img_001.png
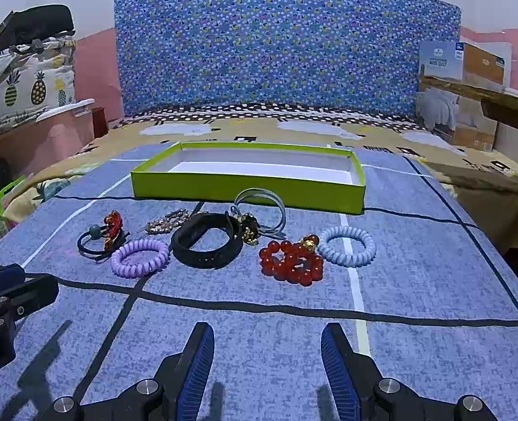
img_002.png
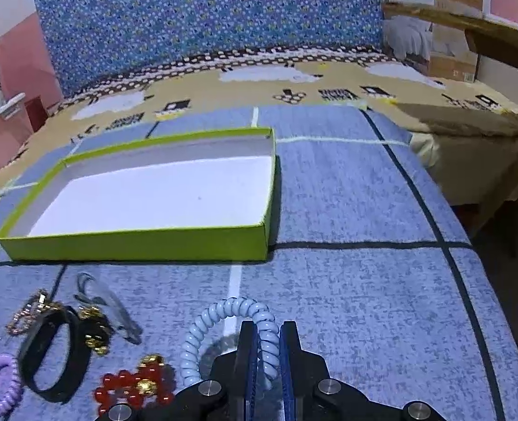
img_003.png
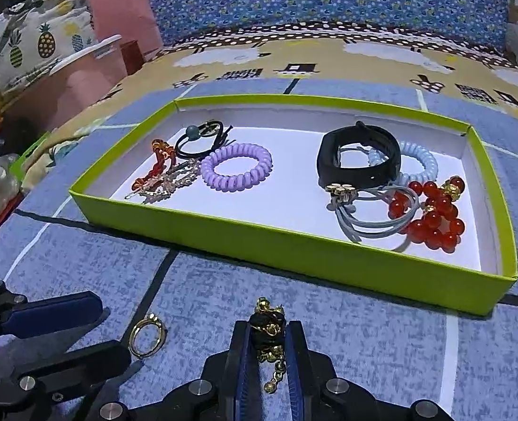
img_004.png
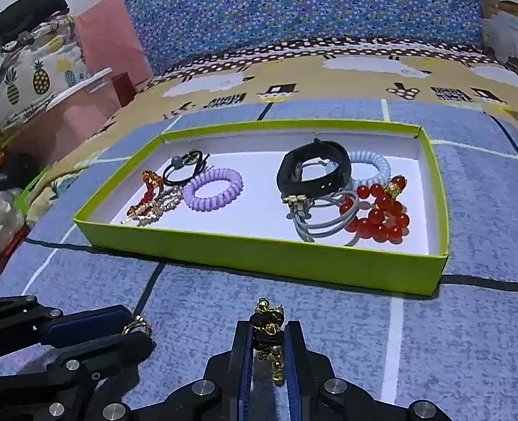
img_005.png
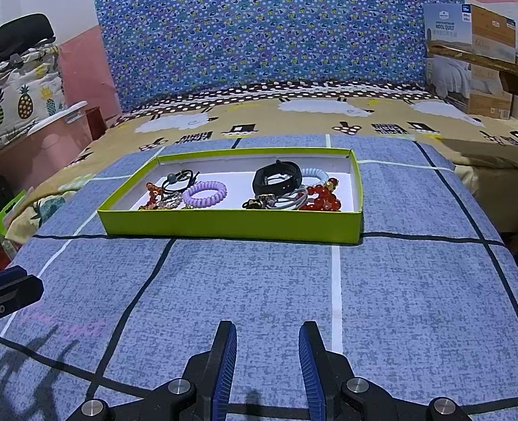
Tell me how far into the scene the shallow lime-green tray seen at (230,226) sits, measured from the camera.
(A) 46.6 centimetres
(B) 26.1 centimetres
B
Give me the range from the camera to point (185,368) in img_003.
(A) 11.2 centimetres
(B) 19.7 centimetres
A
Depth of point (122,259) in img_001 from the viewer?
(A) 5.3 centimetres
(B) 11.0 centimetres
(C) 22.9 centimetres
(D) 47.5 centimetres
C
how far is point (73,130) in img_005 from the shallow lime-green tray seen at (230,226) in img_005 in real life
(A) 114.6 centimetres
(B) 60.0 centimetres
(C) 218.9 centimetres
A
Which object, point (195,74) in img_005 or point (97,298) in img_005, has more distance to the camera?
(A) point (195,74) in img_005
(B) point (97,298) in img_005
A
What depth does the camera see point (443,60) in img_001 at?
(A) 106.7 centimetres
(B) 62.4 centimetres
A
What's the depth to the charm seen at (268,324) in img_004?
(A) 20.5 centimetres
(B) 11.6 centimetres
B
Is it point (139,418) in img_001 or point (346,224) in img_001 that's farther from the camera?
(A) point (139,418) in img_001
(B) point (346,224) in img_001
B
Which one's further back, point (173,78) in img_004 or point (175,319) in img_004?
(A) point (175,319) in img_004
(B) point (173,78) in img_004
B
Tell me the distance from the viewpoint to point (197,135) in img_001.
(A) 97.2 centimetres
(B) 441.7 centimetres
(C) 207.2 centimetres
A
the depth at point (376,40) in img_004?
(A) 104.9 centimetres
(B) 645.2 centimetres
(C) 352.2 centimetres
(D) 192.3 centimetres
A
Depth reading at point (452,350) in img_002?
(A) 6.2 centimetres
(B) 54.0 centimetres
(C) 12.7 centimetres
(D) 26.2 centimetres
C
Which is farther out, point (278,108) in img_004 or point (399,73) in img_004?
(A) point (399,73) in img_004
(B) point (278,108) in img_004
A
